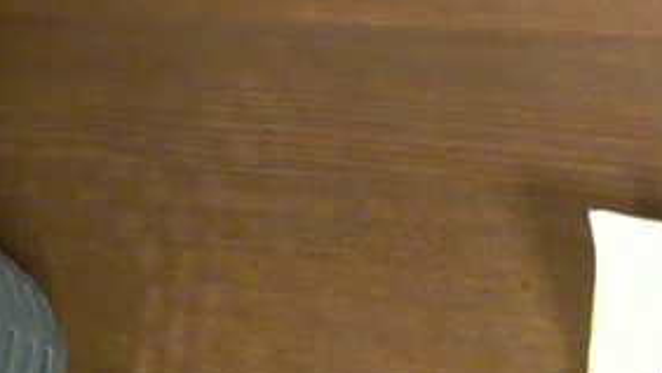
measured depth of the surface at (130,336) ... 17.3 inches
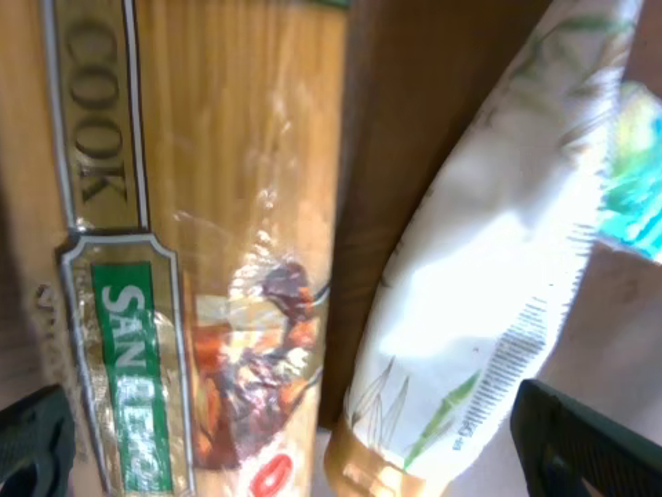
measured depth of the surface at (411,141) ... 6.2 inches
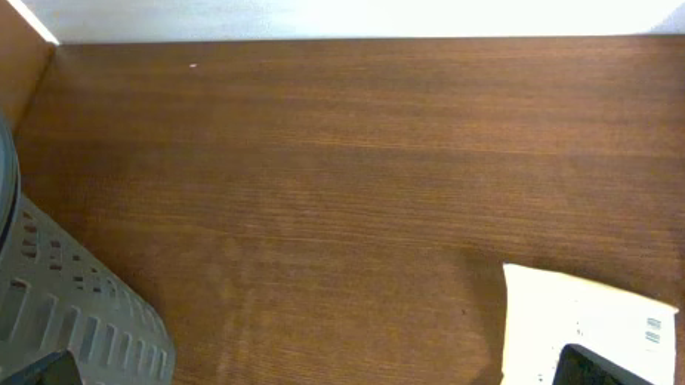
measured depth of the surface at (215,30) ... 23.3 inches
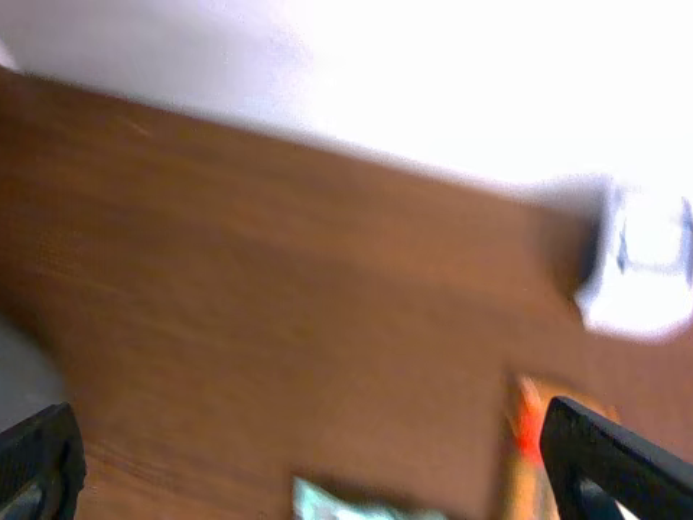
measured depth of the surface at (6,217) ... 18.8 inches
